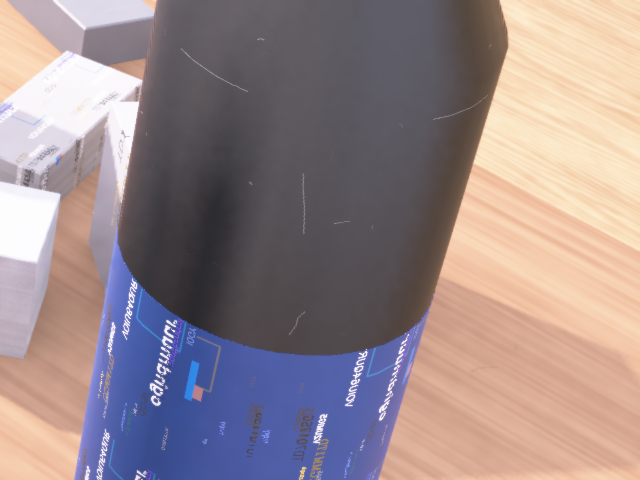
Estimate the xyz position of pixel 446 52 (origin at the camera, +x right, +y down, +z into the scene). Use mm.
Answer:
(29, -44, 417)

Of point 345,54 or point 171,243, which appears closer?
point 345,54

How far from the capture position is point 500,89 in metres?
2.738

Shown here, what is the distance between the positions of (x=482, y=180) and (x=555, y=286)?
8.1 centimetres

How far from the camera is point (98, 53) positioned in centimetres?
84.8

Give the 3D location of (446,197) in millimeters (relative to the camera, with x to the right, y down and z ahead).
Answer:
(32, -11, 446)

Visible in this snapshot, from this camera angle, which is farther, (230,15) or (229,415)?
(229,415)

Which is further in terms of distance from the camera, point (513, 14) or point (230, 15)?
point (513, 14)

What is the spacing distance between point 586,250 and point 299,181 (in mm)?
407

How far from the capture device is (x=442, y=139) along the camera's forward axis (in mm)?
428

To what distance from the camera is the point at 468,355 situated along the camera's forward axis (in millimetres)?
728

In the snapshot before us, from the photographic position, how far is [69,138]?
2.452ft

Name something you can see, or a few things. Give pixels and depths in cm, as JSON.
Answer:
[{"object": "box", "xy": [60, 123], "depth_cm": 75.5}]

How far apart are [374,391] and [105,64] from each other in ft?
1.367

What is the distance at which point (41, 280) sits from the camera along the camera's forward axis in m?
0.675

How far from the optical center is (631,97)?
280.4cm

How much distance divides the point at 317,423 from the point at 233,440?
0.022 metres

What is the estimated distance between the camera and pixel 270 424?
46.6 cm
